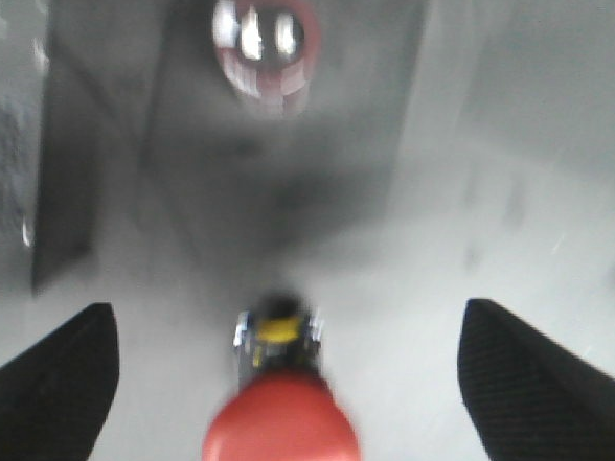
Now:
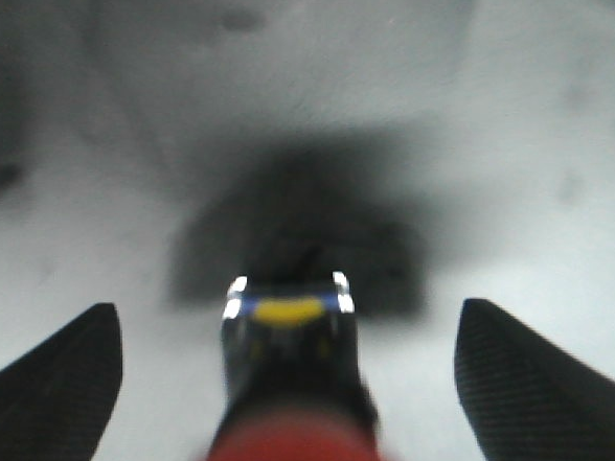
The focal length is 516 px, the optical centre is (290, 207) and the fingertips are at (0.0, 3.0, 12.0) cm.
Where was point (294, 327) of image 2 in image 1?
[281, 345]
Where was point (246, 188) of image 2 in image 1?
[249, 255]
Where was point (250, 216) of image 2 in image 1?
[252, 274]
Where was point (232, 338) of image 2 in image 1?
[241, 353]
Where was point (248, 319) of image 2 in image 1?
[252, 338]
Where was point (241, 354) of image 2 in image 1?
[247, 364]
